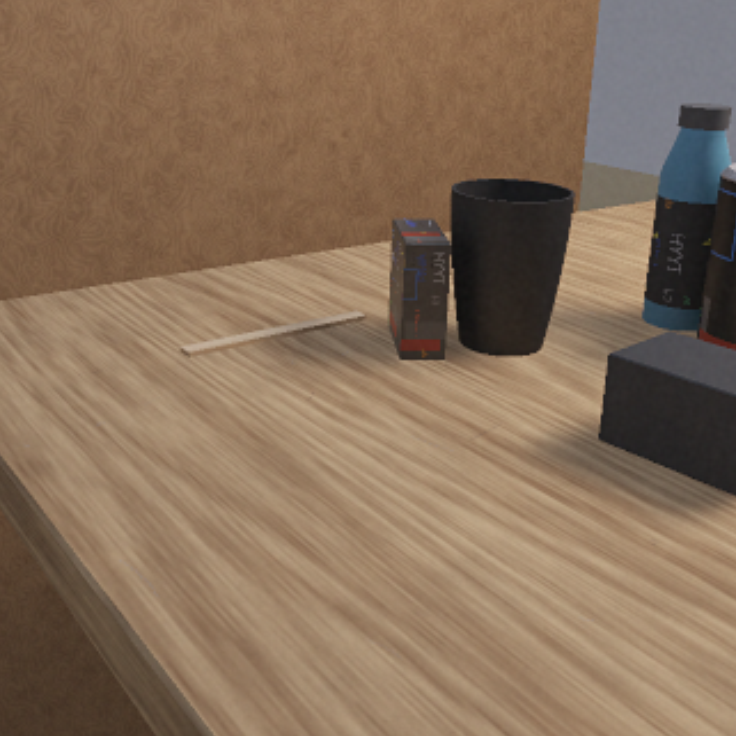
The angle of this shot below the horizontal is 22°.
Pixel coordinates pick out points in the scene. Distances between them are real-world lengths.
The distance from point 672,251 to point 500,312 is 134 mm.
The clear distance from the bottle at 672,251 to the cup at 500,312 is 76 mm.
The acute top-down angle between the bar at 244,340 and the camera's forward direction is 52°.
